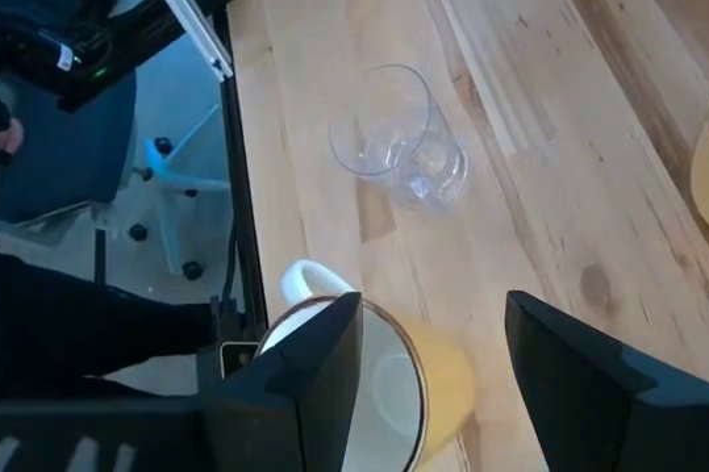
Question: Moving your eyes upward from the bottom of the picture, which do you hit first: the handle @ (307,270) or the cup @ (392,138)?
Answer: the handle

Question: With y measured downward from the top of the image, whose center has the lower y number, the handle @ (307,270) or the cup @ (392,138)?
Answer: the cup

